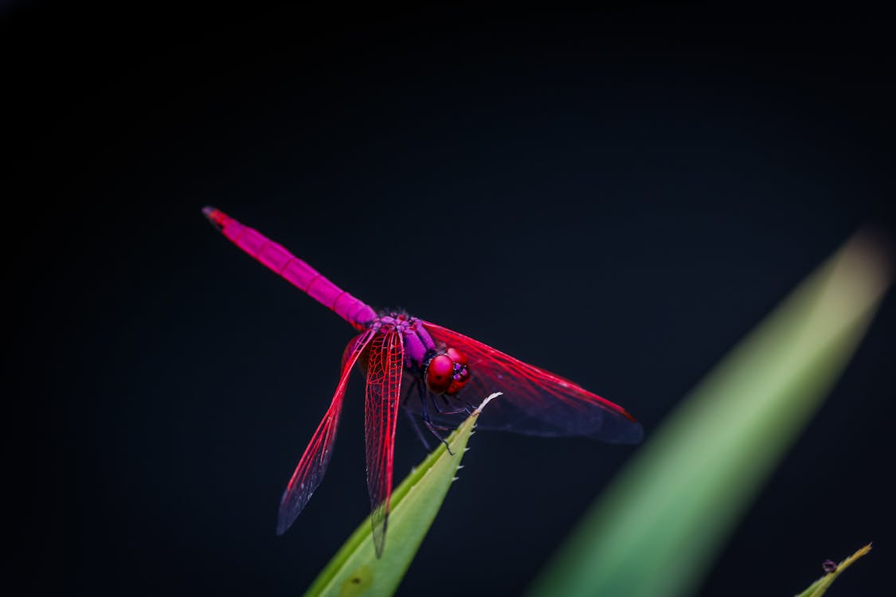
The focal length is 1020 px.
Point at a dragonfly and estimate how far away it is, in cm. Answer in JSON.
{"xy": [424, 382], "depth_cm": 10.6}
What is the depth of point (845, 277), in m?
0.105
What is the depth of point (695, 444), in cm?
9.9
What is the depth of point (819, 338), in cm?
10.1
